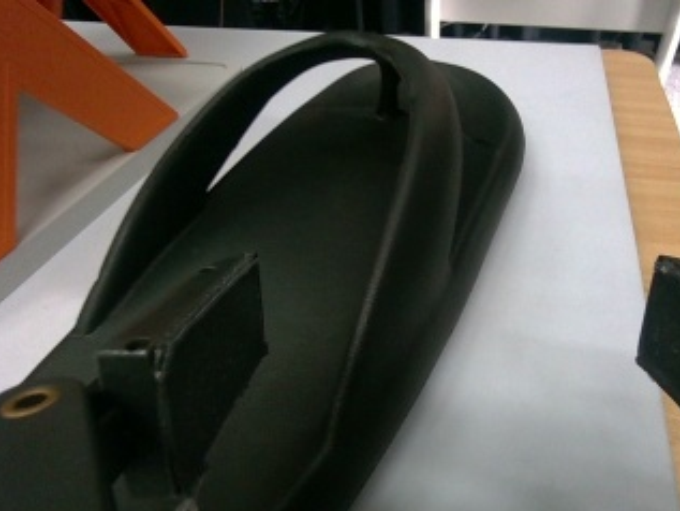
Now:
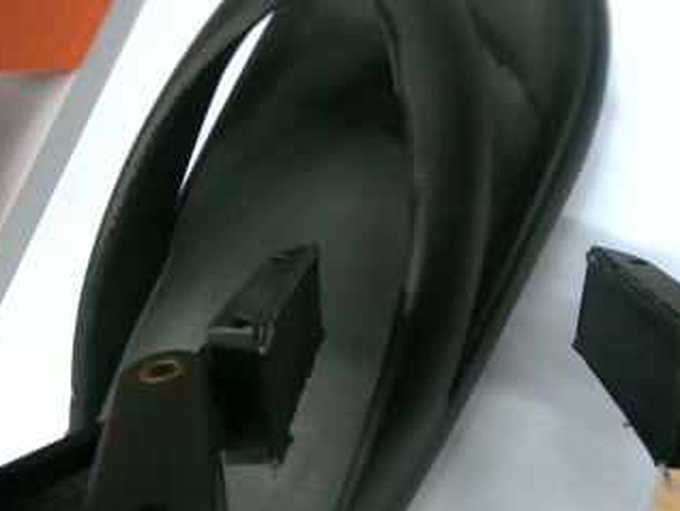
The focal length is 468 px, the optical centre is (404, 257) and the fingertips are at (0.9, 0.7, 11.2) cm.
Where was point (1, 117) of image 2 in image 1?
[58, 180]
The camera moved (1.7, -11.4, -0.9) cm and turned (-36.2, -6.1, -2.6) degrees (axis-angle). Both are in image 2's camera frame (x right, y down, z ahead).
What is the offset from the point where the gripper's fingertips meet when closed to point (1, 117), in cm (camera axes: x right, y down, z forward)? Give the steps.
Same point in image 1: (58, 180)
Lens distortion: small
Corrected for the turn = (58, 180) rotated by (36.2, 6.1, 2.6) degrees = (26, -215)
Shift in y = -215 - 117 = -332 px
Pixels from centre = -215 - 257 = -472 px
Depth = (focal length · move down - pixels from centre · move ahead) / shift = (468 · (-11.4) - (-472) · (-0.9)) / (-332) = (-5335.2 - 424.8) / (-332) = -5760 / (-332) = 17.3 cm
Right of the camera ≈ -15.1 cm
Down from the camera ≈ -5.2 cm
Offset = (right, down, depth) - fingertips = (-15.1, -5.2, 17.3) - (0.9, 0.7, 11.2) = (-16.0, -5.9, 6.1) cm
Is that point where the fingertips would close? no
